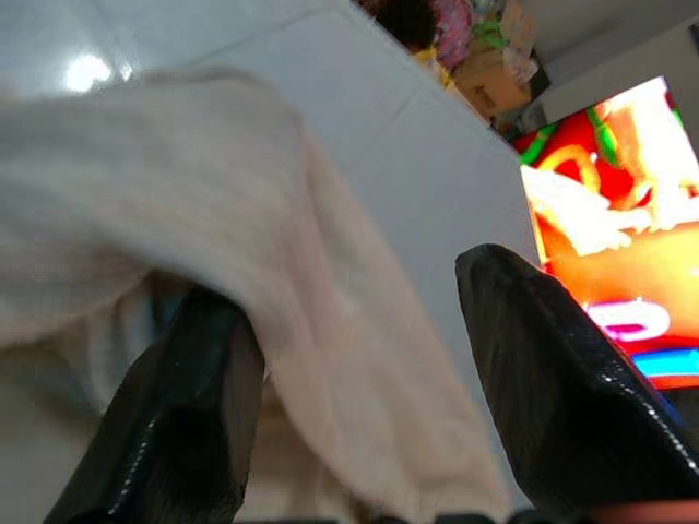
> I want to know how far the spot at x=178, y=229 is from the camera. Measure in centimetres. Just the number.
7.7
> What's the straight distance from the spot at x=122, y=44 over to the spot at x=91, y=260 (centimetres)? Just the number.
17.9
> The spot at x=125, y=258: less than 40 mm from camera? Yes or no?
No.
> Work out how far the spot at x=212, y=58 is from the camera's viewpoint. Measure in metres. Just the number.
0.258
